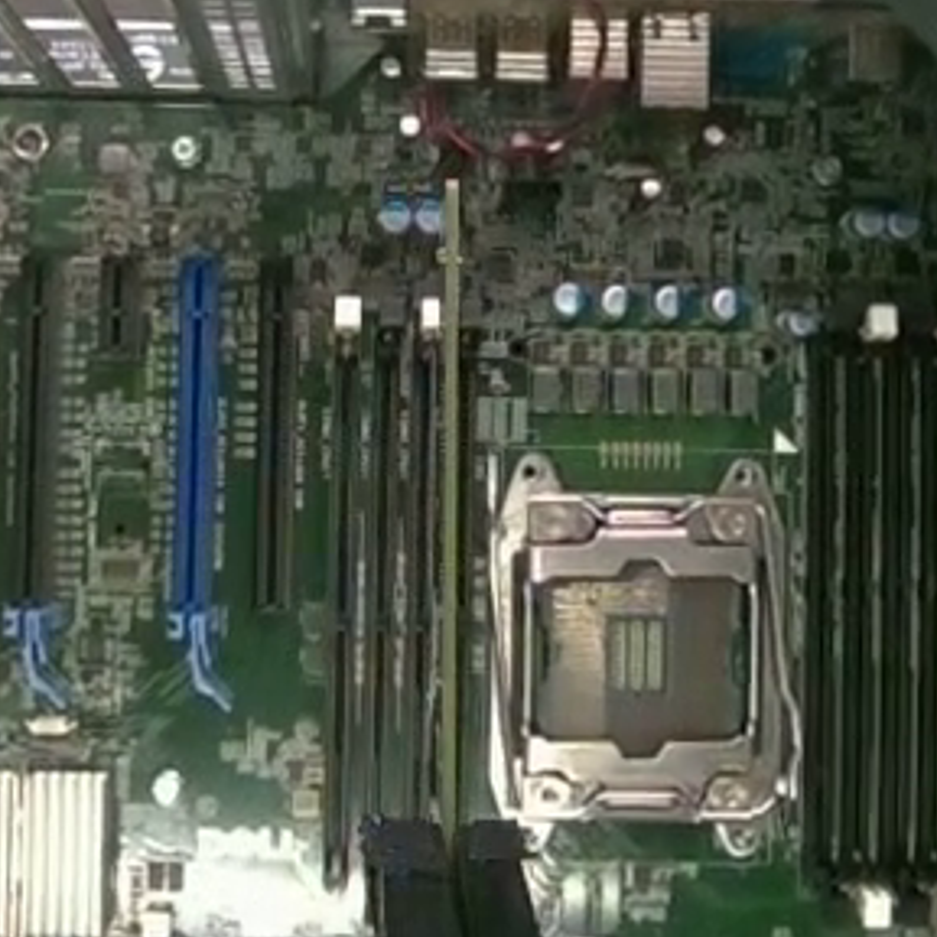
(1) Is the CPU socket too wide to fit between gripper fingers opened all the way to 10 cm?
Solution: No
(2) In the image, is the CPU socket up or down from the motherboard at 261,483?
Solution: Down
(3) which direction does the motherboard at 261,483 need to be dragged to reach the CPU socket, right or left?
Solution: Right
